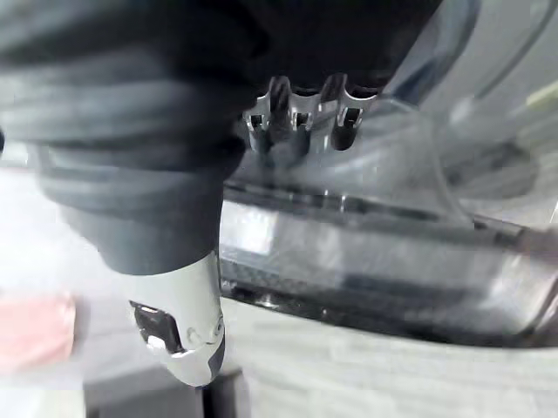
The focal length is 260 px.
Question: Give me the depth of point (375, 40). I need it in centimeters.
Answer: The camera is 7.4 centimeters from point (375, 40).

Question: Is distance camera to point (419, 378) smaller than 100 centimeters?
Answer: Yes.

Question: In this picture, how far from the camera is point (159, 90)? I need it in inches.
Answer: 1.6 inches.

